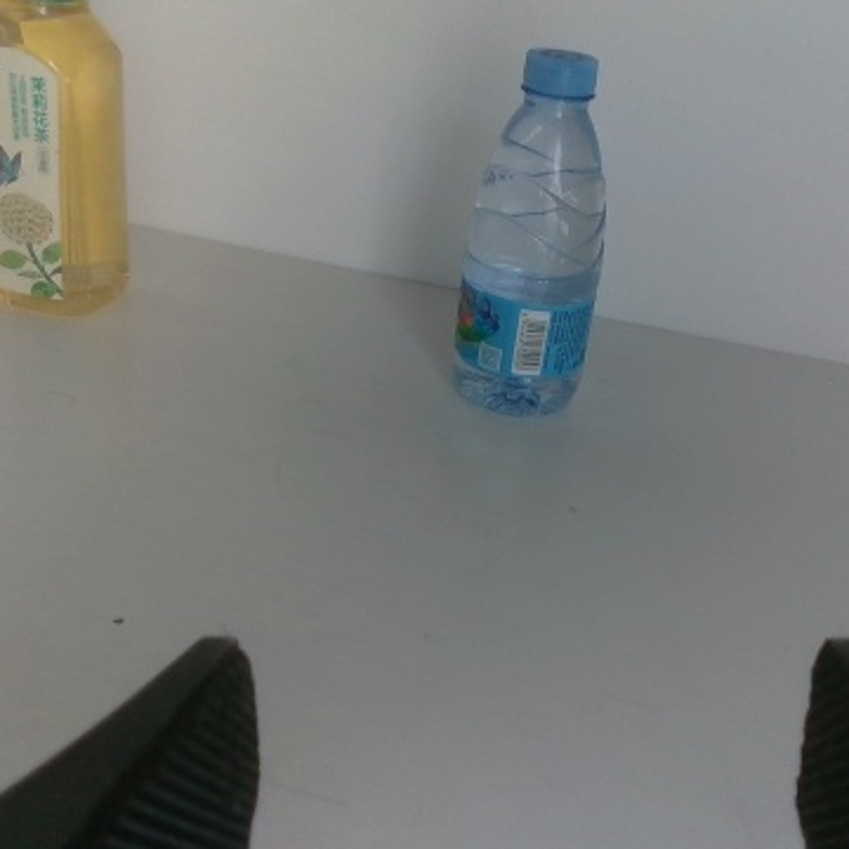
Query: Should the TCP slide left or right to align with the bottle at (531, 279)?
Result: right
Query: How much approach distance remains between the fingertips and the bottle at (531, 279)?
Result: 0.380 m
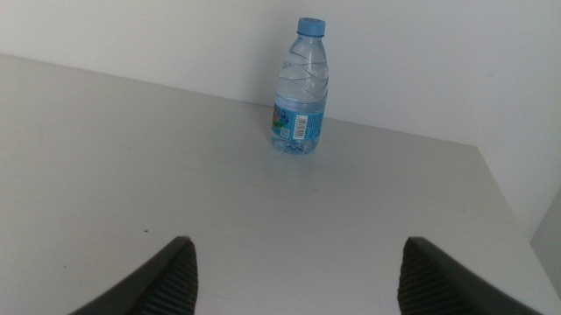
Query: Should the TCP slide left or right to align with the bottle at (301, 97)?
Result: right
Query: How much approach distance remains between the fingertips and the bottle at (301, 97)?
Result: 0.381 m
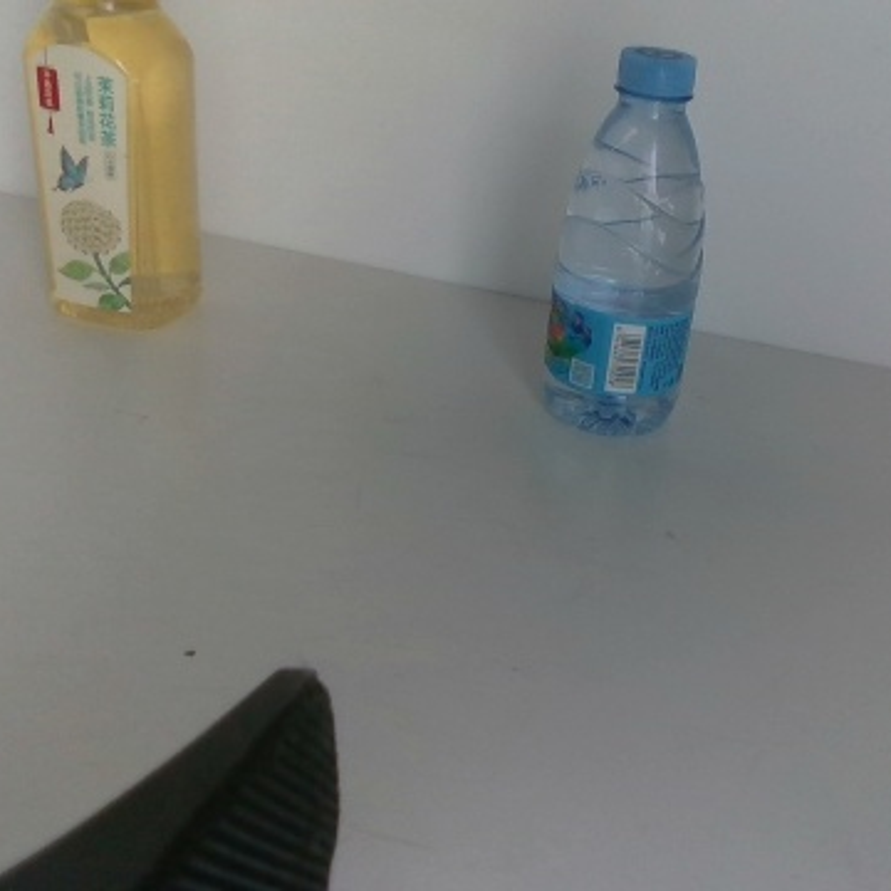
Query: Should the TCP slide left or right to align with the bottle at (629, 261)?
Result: right
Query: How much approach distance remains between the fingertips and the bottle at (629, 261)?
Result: 0.380 m
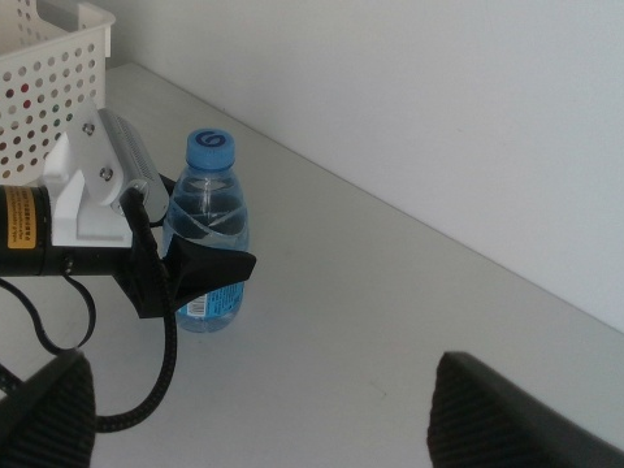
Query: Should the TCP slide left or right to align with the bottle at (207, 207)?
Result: left
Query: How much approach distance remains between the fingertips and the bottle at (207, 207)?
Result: 0.279 m
